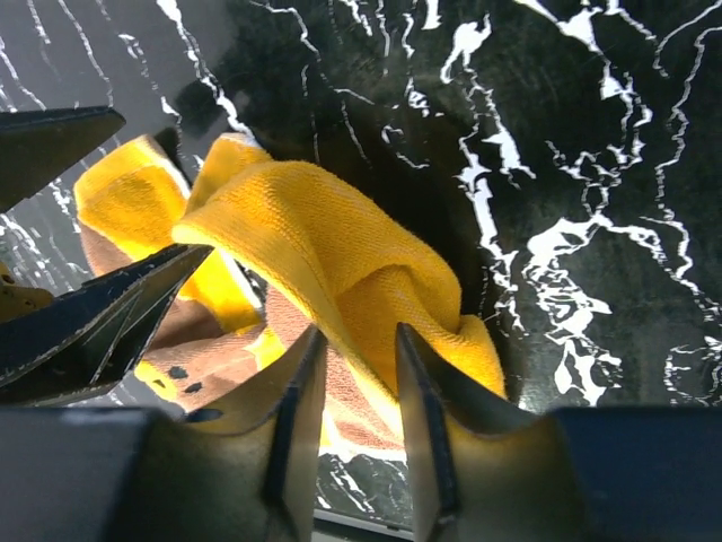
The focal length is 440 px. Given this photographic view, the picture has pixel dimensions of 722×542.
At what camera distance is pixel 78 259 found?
1.145 ft

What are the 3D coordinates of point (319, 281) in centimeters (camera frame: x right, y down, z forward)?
(-1.4, 0.2, 13.5)

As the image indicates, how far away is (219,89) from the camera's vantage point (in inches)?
8.00

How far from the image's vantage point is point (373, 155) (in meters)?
0.184

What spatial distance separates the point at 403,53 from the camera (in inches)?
6.23

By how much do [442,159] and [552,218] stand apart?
0.153 ft

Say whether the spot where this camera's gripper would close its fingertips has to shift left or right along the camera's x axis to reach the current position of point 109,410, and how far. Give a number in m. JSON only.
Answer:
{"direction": "left", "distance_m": 0.019}

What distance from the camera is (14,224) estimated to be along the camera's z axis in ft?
1.215

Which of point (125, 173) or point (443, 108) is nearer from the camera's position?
point (443, 108)

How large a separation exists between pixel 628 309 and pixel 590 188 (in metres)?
0.051

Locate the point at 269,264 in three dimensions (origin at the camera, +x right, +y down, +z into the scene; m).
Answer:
(-0.027, -0.003, 0.124)

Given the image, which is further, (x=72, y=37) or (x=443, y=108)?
(x=72, y=37)

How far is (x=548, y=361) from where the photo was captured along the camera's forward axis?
0.196 metres

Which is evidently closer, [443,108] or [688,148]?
[688,148]

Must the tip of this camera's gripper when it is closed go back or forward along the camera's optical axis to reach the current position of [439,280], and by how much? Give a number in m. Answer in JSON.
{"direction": "forward", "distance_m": 0.020}

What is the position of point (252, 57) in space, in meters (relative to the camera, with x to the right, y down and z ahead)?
(-0.048, -0.093, 0.187)

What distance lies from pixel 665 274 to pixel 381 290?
101 millimetres

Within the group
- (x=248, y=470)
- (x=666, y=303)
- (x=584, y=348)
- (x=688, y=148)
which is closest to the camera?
(x=248, y=470)

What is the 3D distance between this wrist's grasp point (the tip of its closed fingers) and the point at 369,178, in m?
0.074

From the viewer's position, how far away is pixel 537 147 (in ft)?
0.503

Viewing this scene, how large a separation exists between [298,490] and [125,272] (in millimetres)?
130

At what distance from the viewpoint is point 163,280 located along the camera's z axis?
18.9 cm

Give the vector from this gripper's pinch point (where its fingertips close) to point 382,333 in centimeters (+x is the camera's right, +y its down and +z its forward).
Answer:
(0.8, 0.1, 0.7)

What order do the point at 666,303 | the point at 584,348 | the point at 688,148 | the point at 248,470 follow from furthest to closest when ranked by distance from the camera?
the point at 584,348
the point at 666,303
the point at 688,148
the point at 248,470

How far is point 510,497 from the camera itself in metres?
0.043

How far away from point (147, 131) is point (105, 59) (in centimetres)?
3.9

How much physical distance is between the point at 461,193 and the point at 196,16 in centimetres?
13.8
